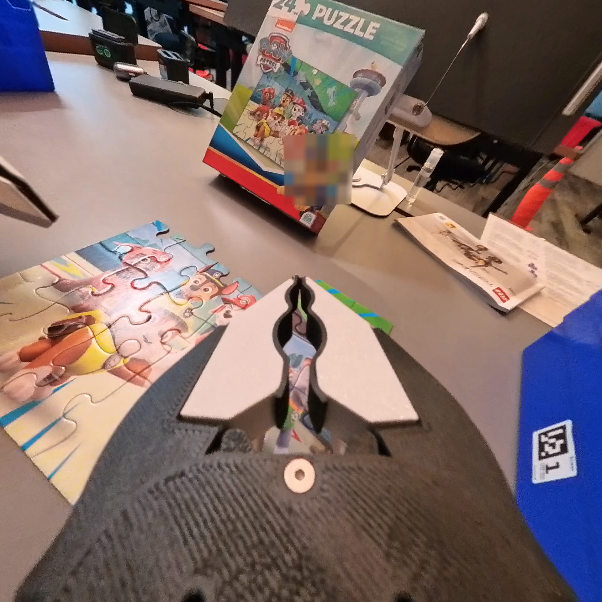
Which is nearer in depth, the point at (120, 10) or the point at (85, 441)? The point at (85, 441), it seems.
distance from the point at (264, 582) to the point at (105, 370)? Around 17 cm, point to point.
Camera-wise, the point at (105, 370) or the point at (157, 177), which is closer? The point at (105, 370) is closest.
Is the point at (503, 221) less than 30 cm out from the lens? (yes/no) No.
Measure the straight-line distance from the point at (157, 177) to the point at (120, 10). 402 cm
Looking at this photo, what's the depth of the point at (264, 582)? The camera is 4 cm from the point at (264, 582).
